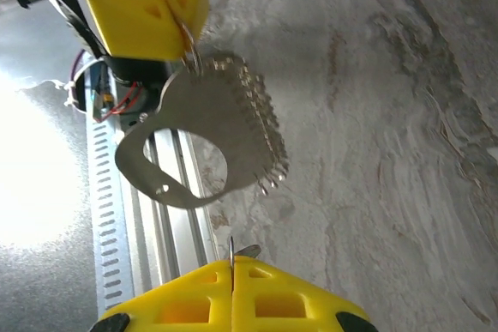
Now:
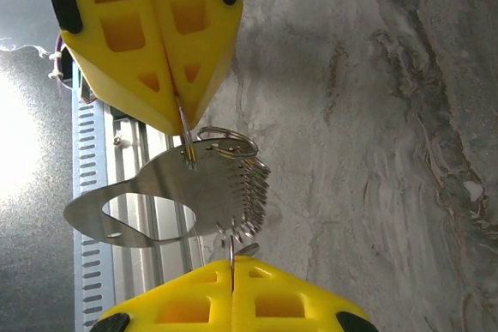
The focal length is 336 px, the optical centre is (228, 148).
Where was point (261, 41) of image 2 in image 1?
[257, 42]
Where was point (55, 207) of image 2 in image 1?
[75, 222]
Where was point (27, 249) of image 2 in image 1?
[53, 264]
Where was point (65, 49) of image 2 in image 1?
[79, 78]
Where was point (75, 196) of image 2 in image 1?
[93, 210]
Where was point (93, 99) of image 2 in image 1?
[104, 118]
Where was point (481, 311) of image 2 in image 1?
out of view
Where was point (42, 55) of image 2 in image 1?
[58, 87]
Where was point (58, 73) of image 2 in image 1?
[73, 100]
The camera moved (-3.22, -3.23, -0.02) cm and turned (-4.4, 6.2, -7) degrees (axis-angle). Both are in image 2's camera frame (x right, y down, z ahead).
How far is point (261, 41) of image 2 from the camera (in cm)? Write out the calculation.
Match in image 1: (257, 42)
Lens distortion: small
With the camera's turn undone = (257, 42) rotated by (4.4, -6.2, 7) degrees = (236, 16)
Parallax in x = 236 − 261 = -25 px
Pixels from centre = 236 − 228 = 8 px
Depth = (focal length × move right − pixels from centre × move ahead) / parallax = (336 × (-3.22) − 8 × (-0.02)) / (-25) = (-1081.92 − (-0.16)) / (-25) = -1081.76 / (-25) = 43.3 cm
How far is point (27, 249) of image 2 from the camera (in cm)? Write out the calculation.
Match in image 1: (53, 264)
Lens distortion: small
With the camera's turn undone = (53, 264) rotated by (4.4, -6.2, 7) degrees = (-4, 217)
Parallax in y = 217 − 249 = -32 px
Pixels from centre = 217 − 148 = 69 px
Depth = (focal length × move down − pixels from centre × move ahead) / parallax = (336 × (-3.23) − 69 × (-0.02)) / (-32) = (-1085.28 − (-1.38)) / (-32) = -1083.9 / (-32) = 33.9 cm
